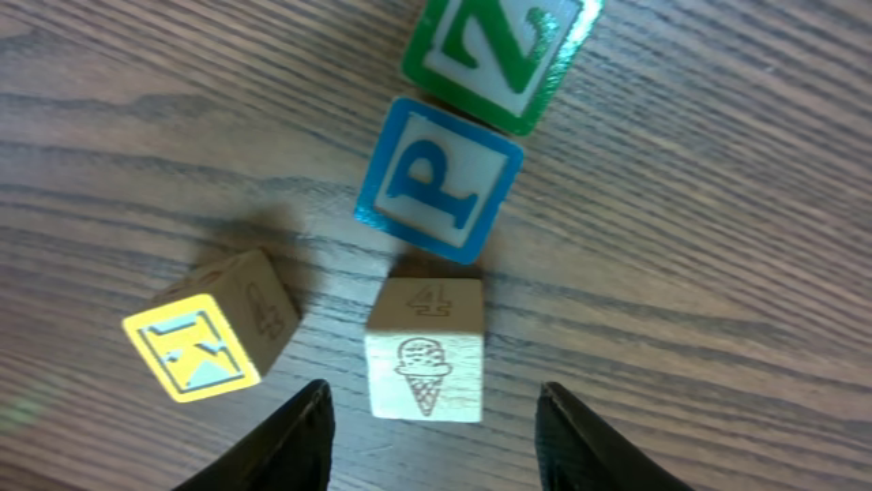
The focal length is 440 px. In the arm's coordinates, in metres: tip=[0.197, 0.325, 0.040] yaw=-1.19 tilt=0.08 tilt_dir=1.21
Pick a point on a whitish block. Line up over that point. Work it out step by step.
Whitish block: at (425, 326)
Going straight down, the gripper lands at: (436, 353)
Gap right in the picture: about -0.003 m
Gap up in the picture: about 0.007 m
Picture right, in the arm's axes = (cos(yaw), sin(yaw)) = (cos(-1.19), sin(-1.19)) = (0.372, -0.928)
Picture up, in the arm's axes = (-sin(yaw), cos(yaw)) = (0.928, 0.372)
Move = gap right * picture right + gap up * picture up = -0.003 * (0.372, -0.928) + 0.007 * (0.928, 0.372) = (0.005, 0.005) m
Goal = tip + move = (0.197, 0.325) + (0.005, 0.005) = (0.202, 0.330) m
Length of the move = sqrt(0.005^2 + 0.005^2) = 0.007 m
Lined up before moving (within 0.02 m)? 0.007 < 0.02, so yes
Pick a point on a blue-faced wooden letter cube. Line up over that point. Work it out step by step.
Blue-faced wooden letter cube: at (446, 164)
Going straight down, the gripper lands at: (436, 353)
Gap right in the picture: about 0.001 m
Gap up in the picture: about 0.048 m
Picture right, in the arm's axes = (cos(yaw), sin(yaw)) = (cos(-1.19), sin(-1.19)) = (0.372, -0.928)
Picture up, in the arm's axes = (-sin(yaw), cos(yaw)) = (0.928, 0.372)
Move = gap right * picture right + gap up * picture up = 0.001 * (0.372, -0.928) + 0.048 * (0.928, 0.372) = (0.045, 0.017) m
Goal = tip + move = (0.197, 0.325) + (0.045, 0.017) = (0.242, 0.342) m
Length of the move = sqrt(0.045^2 + 0.017^2) = 0.048 m
Lined up before moving (within 0.02 m)? 0.048 >= 0.02, so no
